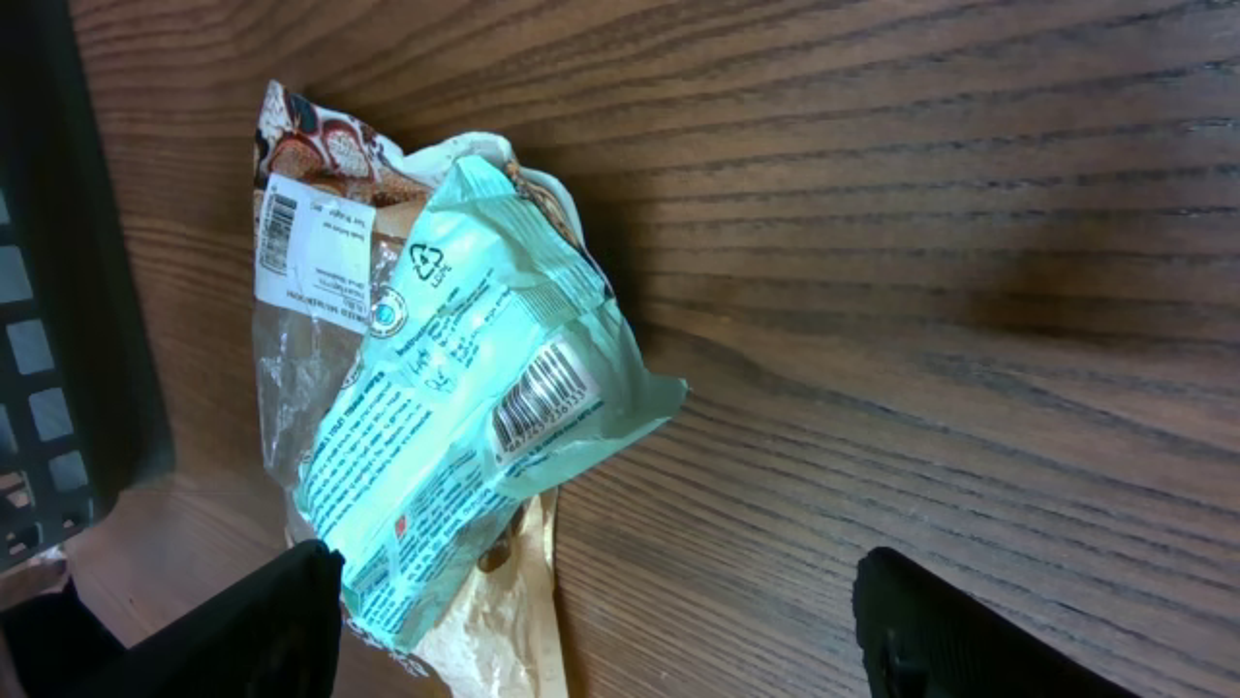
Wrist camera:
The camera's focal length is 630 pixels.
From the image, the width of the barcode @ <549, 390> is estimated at 1.2 centimeters.
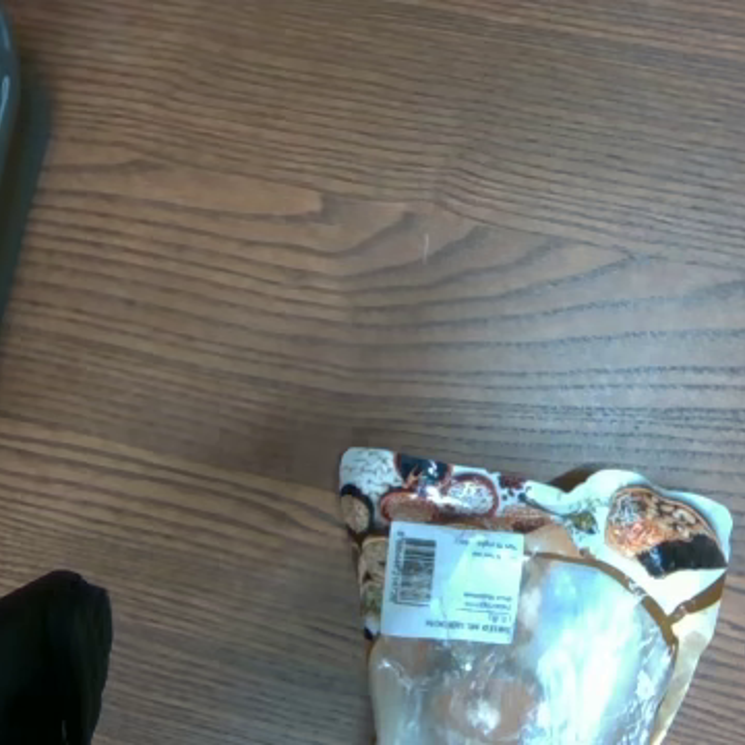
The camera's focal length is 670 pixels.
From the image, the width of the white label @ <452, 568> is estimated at 4.9 centimeters.
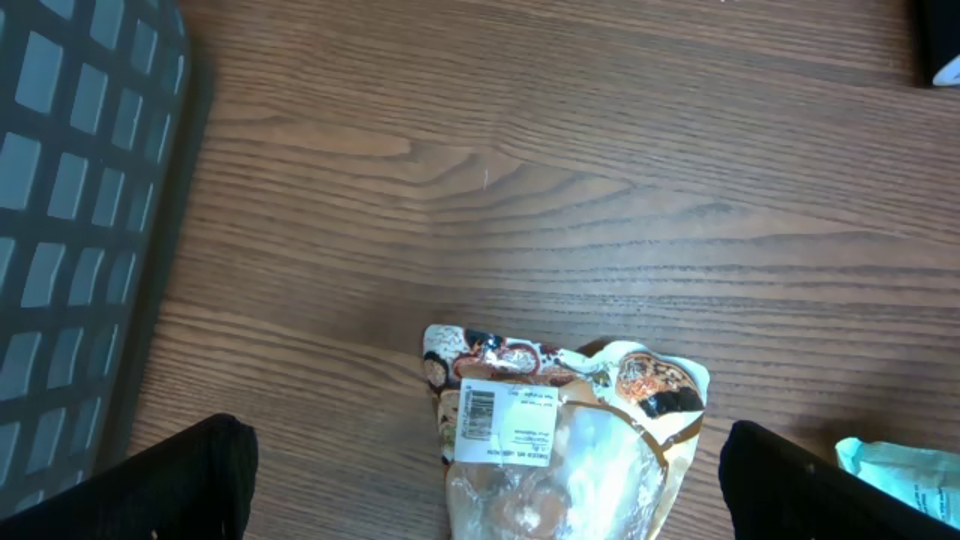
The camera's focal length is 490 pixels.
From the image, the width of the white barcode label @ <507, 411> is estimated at 4.8 centimeters.
